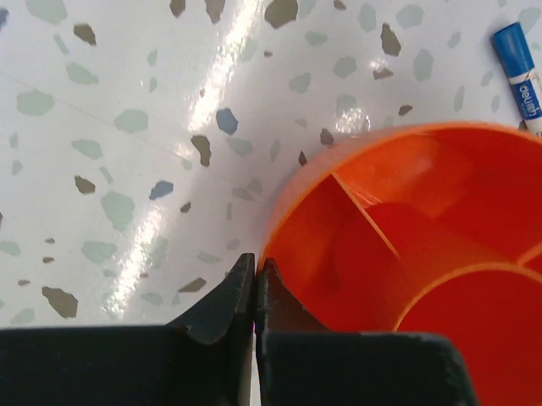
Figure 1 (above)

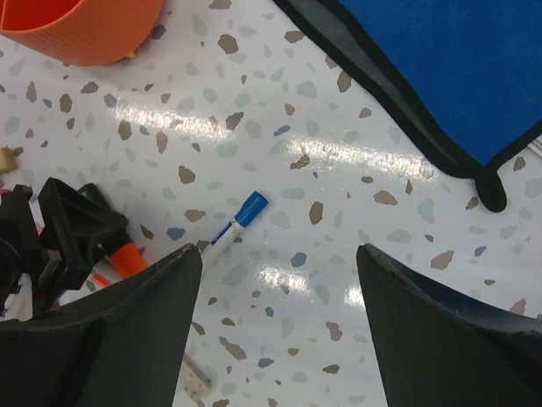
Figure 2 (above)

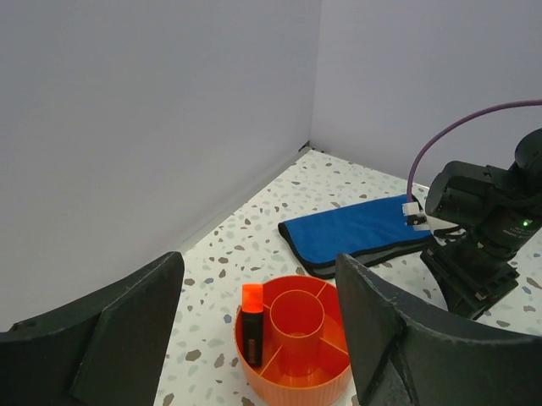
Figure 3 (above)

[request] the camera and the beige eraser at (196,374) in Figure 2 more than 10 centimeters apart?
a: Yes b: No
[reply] a
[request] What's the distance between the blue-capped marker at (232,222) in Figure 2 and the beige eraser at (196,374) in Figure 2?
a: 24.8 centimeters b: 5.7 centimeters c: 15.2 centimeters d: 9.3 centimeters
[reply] c
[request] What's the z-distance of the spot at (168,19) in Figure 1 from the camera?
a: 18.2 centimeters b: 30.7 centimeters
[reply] a
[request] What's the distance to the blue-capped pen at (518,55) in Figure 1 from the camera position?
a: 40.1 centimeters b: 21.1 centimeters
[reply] b
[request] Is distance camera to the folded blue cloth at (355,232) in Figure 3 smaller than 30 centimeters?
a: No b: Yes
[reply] a
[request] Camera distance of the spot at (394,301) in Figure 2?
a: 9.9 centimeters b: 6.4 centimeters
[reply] a
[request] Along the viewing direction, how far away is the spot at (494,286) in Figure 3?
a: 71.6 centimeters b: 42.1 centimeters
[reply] b
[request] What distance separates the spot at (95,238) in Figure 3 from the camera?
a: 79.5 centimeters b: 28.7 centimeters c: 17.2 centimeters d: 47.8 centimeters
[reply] d
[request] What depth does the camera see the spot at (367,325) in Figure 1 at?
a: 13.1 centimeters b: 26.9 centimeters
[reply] a
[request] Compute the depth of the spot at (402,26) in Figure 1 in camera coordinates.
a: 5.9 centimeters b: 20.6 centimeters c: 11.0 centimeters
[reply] b
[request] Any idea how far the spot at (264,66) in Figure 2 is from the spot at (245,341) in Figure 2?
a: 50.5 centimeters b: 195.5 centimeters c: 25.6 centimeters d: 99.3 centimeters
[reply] c
